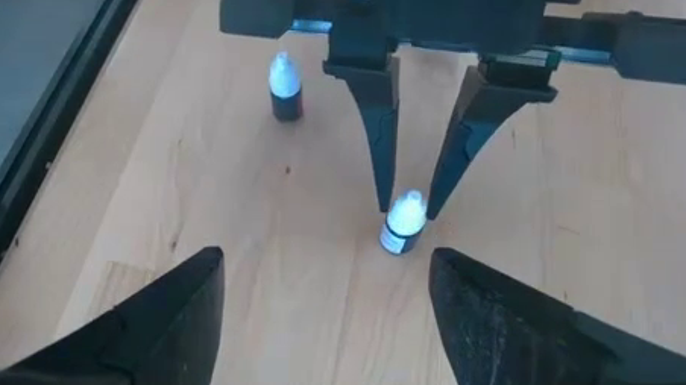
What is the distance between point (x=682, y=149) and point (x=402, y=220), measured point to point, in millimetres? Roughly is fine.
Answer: 177 mm
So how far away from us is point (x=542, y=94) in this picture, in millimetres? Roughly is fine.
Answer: 194 mm
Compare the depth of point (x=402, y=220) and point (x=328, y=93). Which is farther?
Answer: Point (x=328, y=93)
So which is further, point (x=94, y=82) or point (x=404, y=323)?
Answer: Point (x=94, y=82)
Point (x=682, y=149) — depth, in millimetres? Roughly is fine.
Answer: 293 mm
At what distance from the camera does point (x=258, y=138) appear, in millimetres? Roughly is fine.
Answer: 291 mm
